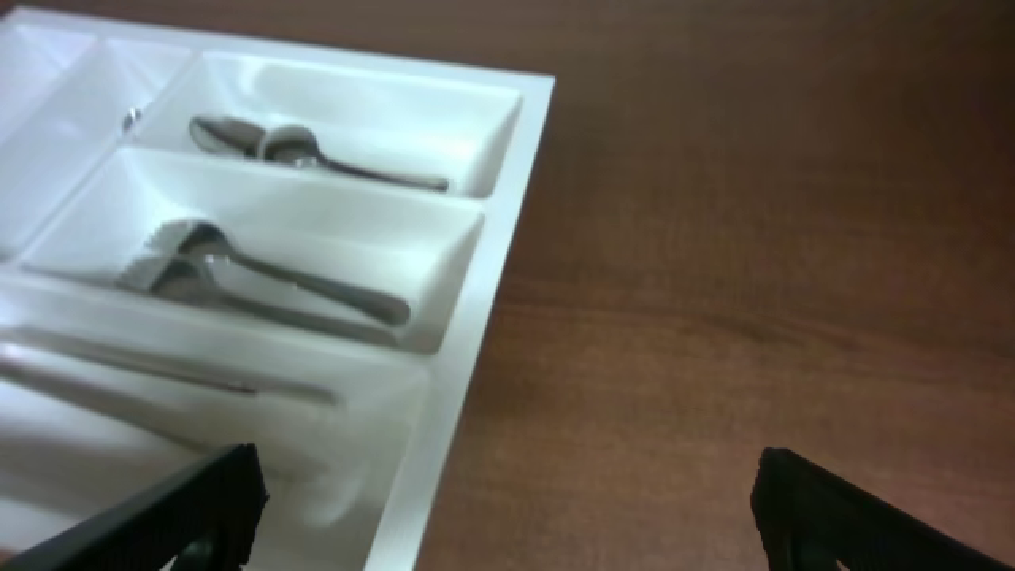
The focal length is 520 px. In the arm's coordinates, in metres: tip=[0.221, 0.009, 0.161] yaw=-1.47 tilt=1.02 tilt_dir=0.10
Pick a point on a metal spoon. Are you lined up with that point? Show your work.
Metal spoon: pixel (287, 148)
Spot straight below the gripper: (505, 565)
Offset right in the picture ≈ -0.157 m
Offset up in the picture ≈ 0.262 m
Picture right, in the arm's axes = (cos(yaw), sin(yaw)) = (cos(-1.47), sin(-1.47)) = (0.101, -0.995)
Picture up, in the arm's axes = (-sin(yaw), cos(yaw)) = (0.995, 0.101)
Move = offset right × picture right + offset up × picture up = -0.157 × (0.101, -0.995) + 0.262 × (0.995, 0.101) = (0.245, 0.183) m
Target = tip + move = (0.221, 0.009) + (0.245, 0.183) = (0.466, 0.192) m
Distance to move = √(0.245² + 0.183²) = 0.306 m
Lined up (within 0.02 m)? 0.306 ≥ 0.02, so no
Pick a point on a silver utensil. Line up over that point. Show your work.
Silver utensil: pixel (184, 237)
Spot straight below the gripper: (505, 565)
Offset right in the picture ≈ -0.207 m
Offset up in the picture ≈ 0.183 m
Picture right, in the arm's axes = (cos(yaw), sin(yaw)) = (cos(-1.47), sin(-1.47)) = (0.101, -0.995)
Picture up, in the arm's axes = (-sin(yaw), cos(yaw)) = (0.995, 0.101)
Move = offset right × picture right + offset up × picture up = -0.207 × (0.101, -0.995) + 0.183 × (0.995, 0.101) = (0.161, 0.224) m
Target = tip + move = (0.221, 0.009) + (0.161, 0.224) = (0.382, 0.233) m
Distance to move = √(0.161² + 0.224²) = 0.276 m
Already lined up (within 0.02 m)? 0.276 ≥ 0.02, so no
